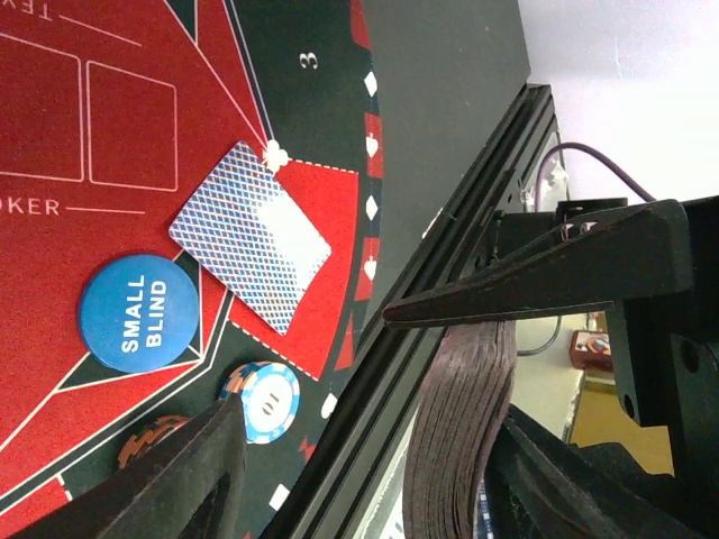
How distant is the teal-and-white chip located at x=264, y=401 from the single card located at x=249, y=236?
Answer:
~83 mm
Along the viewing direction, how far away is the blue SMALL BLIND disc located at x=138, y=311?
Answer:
~177 mm
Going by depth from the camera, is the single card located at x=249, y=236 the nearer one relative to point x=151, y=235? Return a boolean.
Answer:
false
